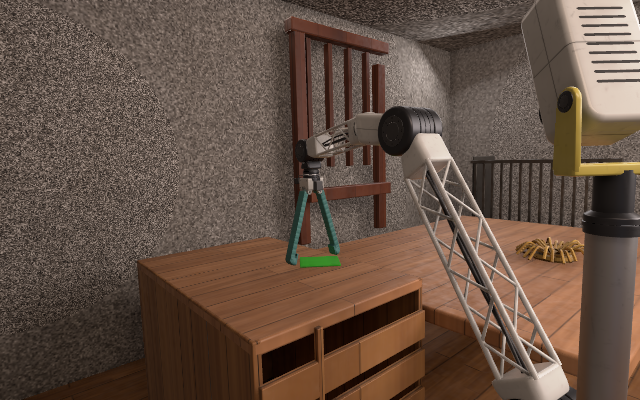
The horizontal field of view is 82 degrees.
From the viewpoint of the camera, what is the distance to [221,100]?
265.1cm

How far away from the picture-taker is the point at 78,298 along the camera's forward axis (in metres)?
2.16

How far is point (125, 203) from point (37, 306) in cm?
71.5

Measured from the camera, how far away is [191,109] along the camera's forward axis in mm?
2517

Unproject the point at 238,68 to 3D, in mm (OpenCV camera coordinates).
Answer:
(-601, -970, 2720)

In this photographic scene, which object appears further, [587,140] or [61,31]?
[61,31]

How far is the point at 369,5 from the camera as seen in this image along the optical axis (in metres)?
3.06

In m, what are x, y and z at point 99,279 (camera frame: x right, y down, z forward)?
(-1.332, 0.480, 2.227)

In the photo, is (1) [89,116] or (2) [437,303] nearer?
(2) [437,303]

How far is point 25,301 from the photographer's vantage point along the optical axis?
200.5 centimetres

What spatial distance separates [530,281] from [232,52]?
236.5 centimetres

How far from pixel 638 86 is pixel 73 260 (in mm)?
2525

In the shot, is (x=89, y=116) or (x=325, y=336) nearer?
(x=325, y=336)

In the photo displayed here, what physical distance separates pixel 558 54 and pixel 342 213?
120.33 inches

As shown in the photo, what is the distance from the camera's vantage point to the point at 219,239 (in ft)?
8.90

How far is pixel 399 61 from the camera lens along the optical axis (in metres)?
3.90

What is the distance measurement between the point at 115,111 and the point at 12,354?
4.752 ft

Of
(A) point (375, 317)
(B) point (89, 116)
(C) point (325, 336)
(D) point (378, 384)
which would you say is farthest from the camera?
(B) point (89, 116)

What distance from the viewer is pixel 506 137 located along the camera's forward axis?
409.4 centimetres

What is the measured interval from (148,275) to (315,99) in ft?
7.18

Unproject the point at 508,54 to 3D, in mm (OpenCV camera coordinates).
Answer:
(2044, -1578, 3998)

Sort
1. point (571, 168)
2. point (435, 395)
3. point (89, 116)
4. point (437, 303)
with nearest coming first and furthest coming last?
point (571, 168) < point (437, 303) < point (435, 395) < point (89, 116)

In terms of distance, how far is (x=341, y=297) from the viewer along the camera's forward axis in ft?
3.64
